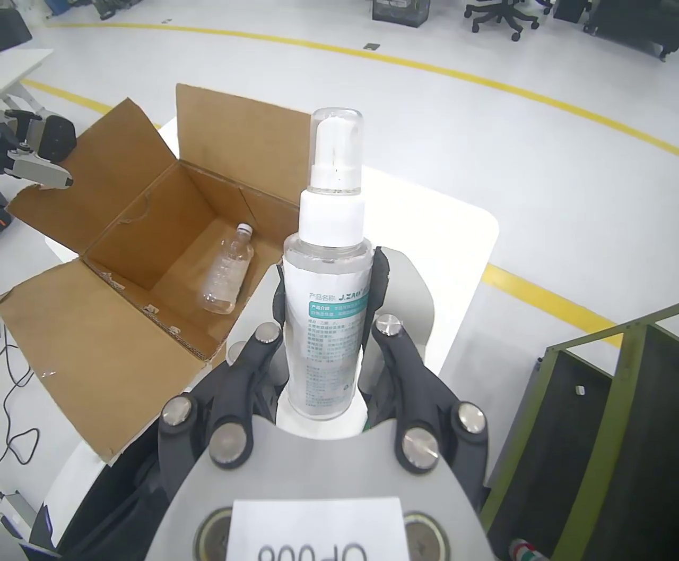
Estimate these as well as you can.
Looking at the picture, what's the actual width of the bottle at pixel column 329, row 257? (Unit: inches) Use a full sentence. The bottle at pixel column 329, row 257 measures 1.3 inches across.
